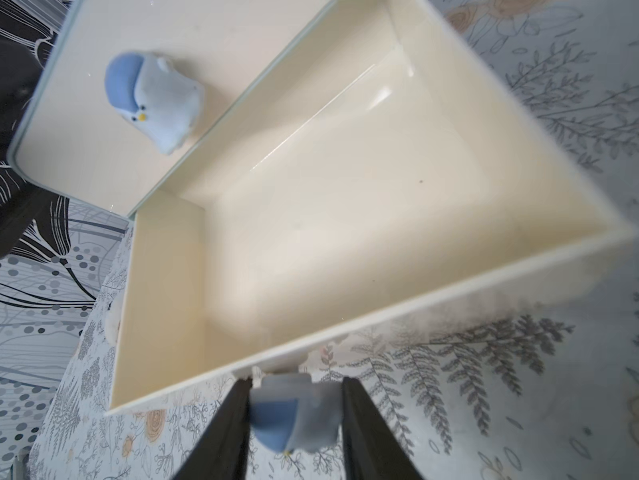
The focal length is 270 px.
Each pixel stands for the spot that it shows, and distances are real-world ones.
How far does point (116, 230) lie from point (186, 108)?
2.013 feet

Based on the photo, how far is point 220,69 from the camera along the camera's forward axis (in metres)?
0.102

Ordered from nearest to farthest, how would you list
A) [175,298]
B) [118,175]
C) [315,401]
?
[315,401] < [118,175] < [175,298]

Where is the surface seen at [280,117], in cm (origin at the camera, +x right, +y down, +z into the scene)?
(-2.3, -6.5, 15.0)

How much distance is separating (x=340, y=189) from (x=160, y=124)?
8.5 centimetres

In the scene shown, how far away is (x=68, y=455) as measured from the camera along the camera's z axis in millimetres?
339

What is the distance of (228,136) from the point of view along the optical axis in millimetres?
149

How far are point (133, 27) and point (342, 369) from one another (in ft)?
0.582

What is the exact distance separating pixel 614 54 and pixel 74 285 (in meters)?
0.760

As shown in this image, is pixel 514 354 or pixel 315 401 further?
pixel 514 354

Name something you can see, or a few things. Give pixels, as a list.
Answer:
- open drawer (414,303)

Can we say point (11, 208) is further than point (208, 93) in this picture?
Yes

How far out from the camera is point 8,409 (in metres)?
0.449

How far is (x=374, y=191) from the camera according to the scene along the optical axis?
0.131 metres

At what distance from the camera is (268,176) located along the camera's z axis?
17.1 cm

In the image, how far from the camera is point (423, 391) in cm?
13.8

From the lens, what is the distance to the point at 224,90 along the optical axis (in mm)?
109

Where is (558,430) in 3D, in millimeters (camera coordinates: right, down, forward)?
(90, 68, 110)
